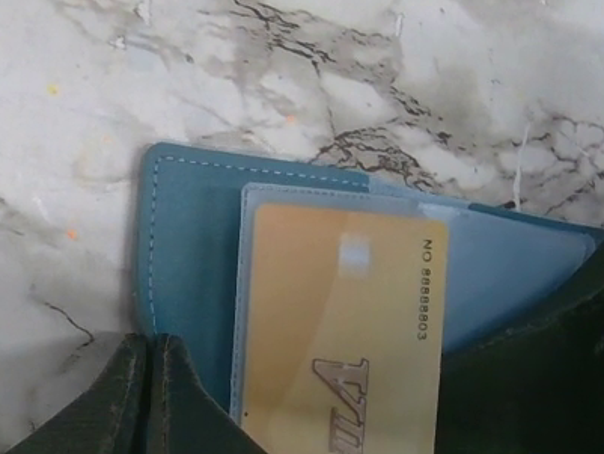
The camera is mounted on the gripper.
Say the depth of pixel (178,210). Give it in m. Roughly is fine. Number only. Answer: 0.15
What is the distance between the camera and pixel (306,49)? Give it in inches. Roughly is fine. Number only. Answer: 7
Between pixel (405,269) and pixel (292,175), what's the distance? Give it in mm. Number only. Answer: 36
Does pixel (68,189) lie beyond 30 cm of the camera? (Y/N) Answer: N
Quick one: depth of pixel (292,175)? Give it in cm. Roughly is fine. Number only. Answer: 17
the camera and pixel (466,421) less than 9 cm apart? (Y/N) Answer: N
